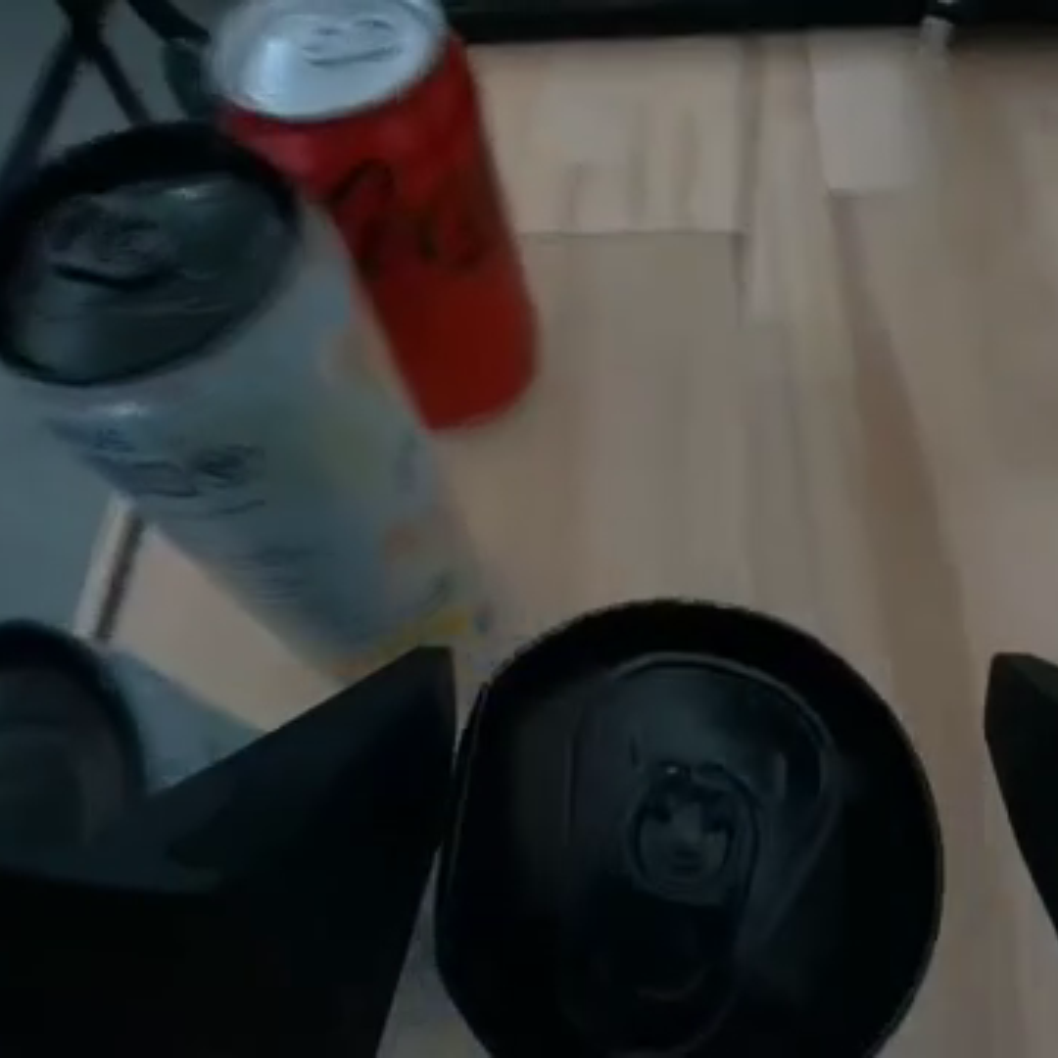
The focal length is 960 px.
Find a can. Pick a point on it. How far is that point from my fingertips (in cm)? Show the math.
Where the fingertips would meet: at (749, 705), depth ≈ 11.0 cm
Can: at (174, 324), depth ≈ 14.0 cm
Ahead = object depth - fingertip depth = 14.0 - 11.0 = 3.0 cm
Right of the fingertips ≈ -8.2 cm
Down from the fingertips ≈ -5.1 cm
Distance = √(ahead² + right² + down²) = √(3.0² + (-8.2)² + (-5.1)²) = 10.1 cm
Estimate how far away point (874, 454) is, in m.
0.359
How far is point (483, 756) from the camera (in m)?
0.097
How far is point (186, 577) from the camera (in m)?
0.300
